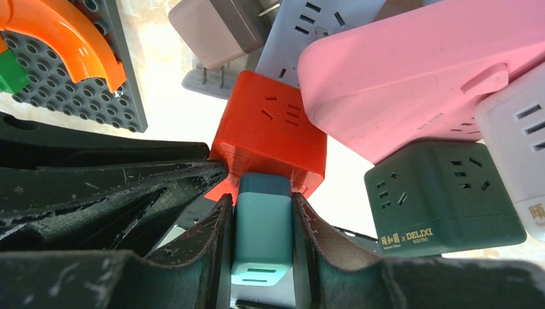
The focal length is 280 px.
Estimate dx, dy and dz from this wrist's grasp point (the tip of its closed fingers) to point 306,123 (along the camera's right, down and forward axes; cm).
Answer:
(2.3, -3.8, 0.3)

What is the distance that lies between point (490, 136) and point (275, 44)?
0.109 metres

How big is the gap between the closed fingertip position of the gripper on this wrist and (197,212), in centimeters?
21.8

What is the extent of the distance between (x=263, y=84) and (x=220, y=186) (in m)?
0.062

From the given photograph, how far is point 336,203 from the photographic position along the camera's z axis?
0.292 meters

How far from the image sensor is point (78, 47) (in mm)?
179

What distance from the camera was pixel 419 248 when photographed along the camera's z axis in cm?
13.8

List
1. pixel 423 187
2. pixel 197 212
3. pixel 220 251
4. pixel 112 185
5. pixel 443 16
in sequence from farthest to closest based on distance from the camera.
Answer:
pixel 197 212, pixel 423 187, pixel 112 185, pixel 443 16, pixel 220 251

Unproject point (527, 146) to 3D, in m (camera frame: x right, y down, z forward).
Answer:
(0.092, -0.004, 0.099)

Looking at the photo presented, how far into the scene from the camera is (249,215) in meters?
0.105

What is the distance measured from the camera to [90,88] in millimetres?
213

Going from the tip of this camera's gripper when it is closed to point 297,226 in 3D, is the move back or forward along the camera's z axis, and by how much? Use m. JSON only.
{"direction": "back", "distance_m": 0.048}

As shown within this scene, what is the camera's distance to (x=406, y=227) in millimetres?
145

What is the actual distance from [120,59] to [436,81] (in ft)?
0.644

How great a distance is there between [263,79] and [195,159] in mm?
58

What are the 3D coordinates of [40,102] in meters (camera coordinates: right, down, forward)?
(-0.198, -0.046, 0.234)

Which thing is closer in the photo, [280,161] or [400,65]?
[400,65]

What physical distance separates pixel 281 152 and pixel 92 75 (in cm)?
15.1

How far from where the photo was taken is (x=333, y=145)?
0.226m

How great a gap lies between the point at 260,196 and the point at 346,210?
0.644 ft

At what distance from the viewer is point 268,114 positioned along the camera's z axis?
5.90 inches

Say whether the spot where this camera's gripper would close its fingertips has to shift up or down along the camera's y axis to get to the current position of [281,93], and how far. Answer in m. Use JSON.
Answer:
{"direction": "up", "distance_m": 0.056}

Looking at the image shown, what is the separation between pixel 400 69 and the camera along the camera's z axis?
10.1 centimetres

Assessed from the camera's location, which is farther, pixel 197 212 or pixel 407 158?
pixel 197 212

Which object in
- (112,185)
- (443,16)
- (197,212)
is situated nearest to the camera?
(443,16)

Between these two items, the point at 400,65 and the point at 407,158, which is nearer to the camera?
the point at 400,65

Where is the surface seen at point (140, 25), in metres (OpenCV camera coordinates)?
(-0.083, -0.082, 0.173)
